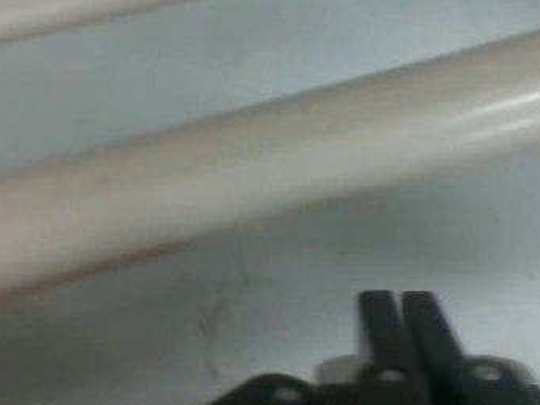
**How far from the spot at pixel 127,68 is the spot at pixel 271,181, in inches? Format: JSON**
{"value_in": 5.4}

**Along the viewing direction, how far away is the spot at pixel 214,271, in inches? Format: JSON**
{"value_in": 11.2}

**Report the depth value at the spot at pixel 271,181. Report lengths in inches. Format: JSON**
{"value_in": 6.7}

**Is it the spot at pixel 208,128 or the spot at pixel 216,314 that's closer to the camera? Format: JSON**
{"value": "spot at pixel 208,128"}

**What's the range from the camera to the spot at pixel 238,307, in inches? Format: JSON**
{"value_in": 11.1}

**Depth of the spot at pixel 127,68 from the viewer, in inches? Format: JSON**
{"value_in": 11.6}

**Compute the depth of the spot at pixel 244,26 in camera coordinates. Report lengths in inches. Format: JSON**
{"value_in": 11.8}

**What distance separates the spot at pixel 214,271 from the spot at pixel 216,314, in inches? Format: JSON**
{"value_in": 0.5}

